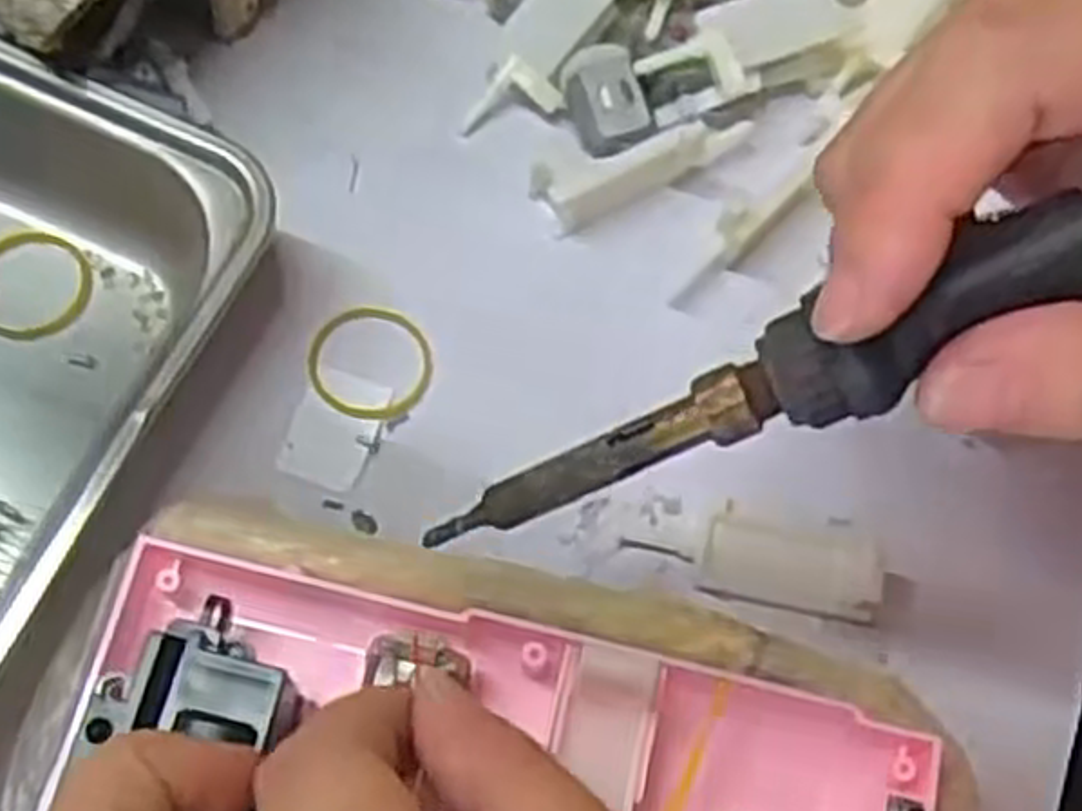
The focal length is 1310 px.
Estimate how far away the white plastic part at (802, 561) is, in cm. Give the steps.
Endpoints: (700, 552), (885, 580)
True span ~ 4.3 cm
Span in the image = sqrt((885 - 700)**2 + (580 - 552)**2) = 187 px
Depth = focal length * true span / span in the image = 1310 * 4.3 / 187 = 30.1 cm
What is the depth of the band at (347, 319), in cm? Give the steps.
Endpoints: (305, 364), (434, 364)
True span ~ 3.2 cm
Span in the image = 434 - 305 = 129 px
Depth = focal length * true span / span in the image = 1310 * 3.2 / 129 = 32.5 cm
